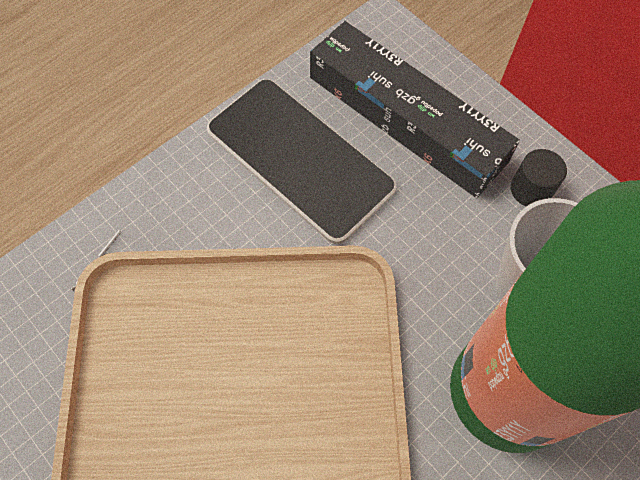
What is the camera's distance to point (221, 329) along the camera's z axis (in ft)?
1.636

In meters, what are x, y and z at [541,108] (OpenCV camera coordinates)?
(0.374, -0.222, 1.123)

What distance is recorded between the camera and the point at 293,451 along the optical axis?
46.3 centimetres

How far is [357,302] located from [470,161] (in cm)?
14.1

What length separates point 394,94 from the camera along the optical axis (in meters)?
0.546

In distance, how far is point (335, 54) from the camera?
0.563 meters

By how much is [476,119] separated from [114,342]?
331 millimetres

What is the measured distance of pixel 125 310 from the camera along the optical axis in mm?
504

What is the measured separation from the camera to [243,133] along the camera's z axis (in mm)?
564

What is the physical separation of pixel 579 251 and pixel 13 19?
1725mm

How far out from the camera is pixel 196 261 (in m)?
0.517

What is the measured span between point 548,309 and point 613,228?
0.048 metres

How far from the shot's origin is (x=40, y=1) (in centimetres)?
167.6

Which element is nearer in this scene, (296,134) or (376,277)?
(376,277)

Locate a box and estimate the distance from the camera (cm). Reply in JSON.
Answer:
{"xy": [412, 108], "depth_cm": 54.0}

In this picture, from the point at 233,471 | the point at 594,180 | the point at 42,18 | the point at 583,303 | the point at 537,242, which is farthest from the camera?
the point at 42,18

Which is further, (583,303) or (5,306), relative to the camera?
(5,306)

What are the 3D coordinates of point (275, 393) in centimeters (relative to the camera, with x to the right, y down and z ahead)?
(-3.2, 11.1, 47.9)
